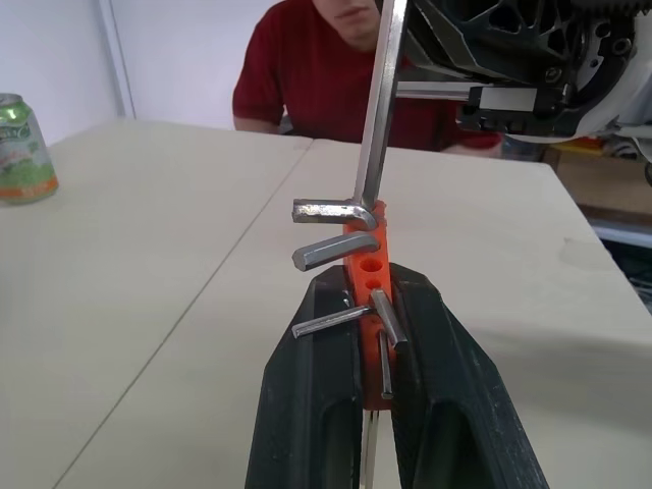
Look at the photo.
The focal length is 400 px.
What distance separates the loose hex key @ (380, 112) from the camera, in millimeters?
73 mm.
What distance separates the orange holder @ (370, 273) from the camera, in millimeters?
78 mm.
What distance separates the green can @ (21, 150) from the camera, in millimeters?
420 mm.
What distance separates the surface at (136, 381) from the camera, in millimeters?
263 mm.
